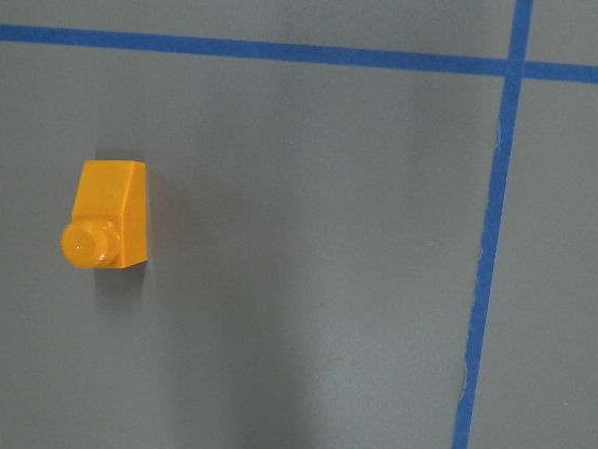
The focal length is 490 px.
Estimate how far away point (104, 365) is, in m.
0.33
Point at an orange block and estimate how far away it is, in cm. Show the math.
Position in the image: (105, 235)
Endpoints: (72, 214), (145, 214)
Size in the image = 145 - 72 = 73 px
Actual size ≈ 4.4 cm
Distance from the camera = focal length × actual size / size in the image = 490 × 4.4 / 73 = 29.5 cm
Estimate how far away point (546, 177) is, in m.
0.30
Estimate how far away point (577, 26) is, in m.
0.29
